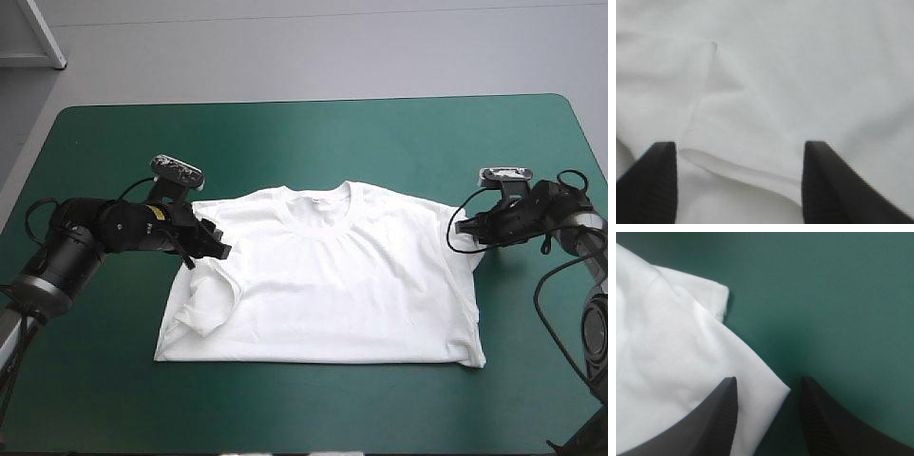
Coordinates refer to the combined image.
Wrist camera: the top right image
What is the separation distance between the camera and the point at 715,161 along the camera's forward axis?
269mm

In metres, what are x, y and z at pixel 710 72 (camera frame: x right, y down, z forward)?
(-0.036, -0.027, 0.273)

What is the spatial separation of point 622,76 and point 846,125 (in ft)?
0.492

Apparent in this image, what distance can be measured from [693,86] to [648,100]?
0.030m

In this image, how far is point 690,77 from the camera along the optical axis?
0.890 ft

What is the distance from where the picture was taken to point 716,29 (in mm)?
276

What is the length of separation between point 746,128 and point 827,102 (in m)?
0.057

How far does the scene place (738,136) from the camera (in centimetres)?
27.1

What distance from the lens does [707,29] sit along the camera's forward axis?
0.276 m

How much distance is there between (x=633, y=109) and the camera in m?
0.263

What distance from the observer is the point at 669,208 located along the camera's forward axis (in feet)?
0.357

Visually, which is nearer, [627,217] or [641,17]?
[627,217]

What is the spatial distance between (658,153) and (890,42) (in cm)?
22.0

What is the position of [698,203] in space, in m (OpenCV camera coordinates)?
(-0.042, 0.057, 0.265)

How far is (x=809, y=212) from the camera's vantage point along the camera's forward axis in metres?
0.115

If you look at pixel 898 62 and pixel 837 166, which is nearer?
pixel 837 166
